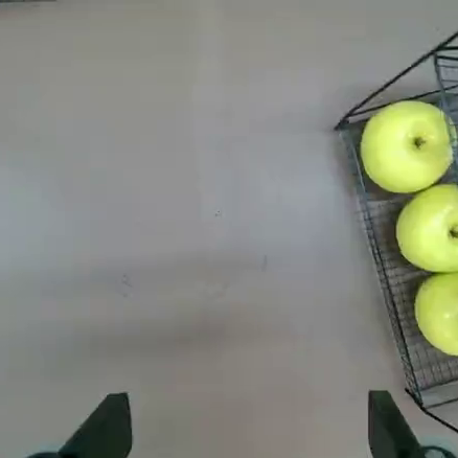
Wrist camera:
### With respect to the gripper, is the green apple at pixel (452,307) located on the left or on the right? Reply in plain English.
The green apple at pixel (452,307) is positioned to the gripper's right.

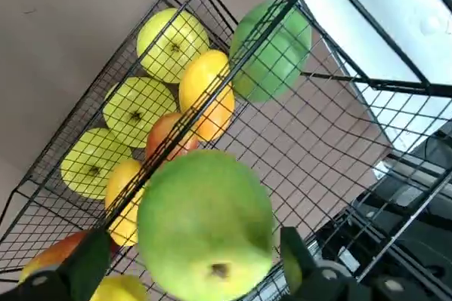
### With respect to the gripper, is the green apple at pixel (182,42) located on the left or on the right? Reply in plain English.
The green apple at pixel (182,42) is positioned to the gripper's left.

